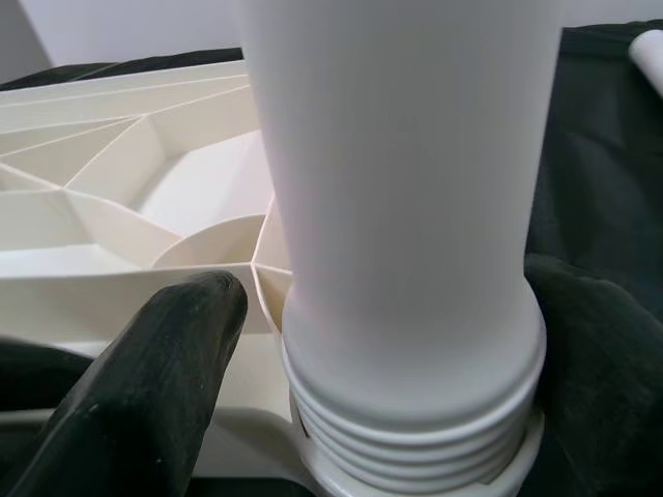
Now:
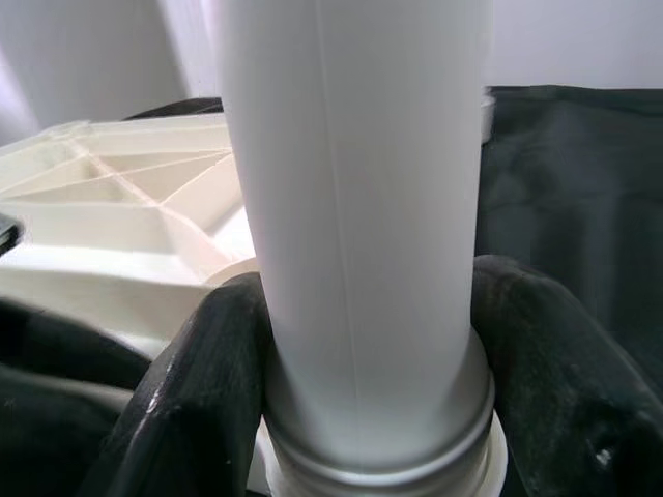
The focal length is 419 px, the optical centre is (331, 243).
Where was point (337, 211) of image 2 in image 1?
[463, 159]
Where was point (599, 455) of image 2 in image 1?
out of view
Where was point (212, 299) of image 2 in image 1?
on the gripper
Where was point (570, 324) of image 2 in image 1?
on the gripper
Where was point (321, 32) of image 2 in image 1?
out of view
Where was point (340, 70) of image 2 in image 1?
out of view
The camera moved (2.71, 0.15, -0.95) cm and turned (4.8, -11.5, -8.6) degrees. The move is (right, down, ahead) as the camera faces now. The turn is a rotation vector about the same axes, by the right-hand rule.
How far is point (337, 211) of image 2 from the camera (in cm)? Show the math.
Match in image 1: (463, 159)
Lens distortion: small
With the camera's turn undone = (463, 159) rotated by (-4.8, 11.5, 8.6) degrees = (570, 218)
Parallax in x = 570 − 337 = 233 px
Pixels from centre = 570 − 331 = 239 px
Depth = (focal length × move right − pixels from centre × move ahead) / parallax = (419 × 2.71 − 239 × (-0.95)) / 233 = (1135.49 − (-227.05)) / 233 = 1362.54 / 233 = 5.8 cm
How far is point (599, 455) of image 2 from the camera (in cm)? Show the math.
Match in image 1: out of view, so can't triangulate
Depth ≈ 5.4 cm
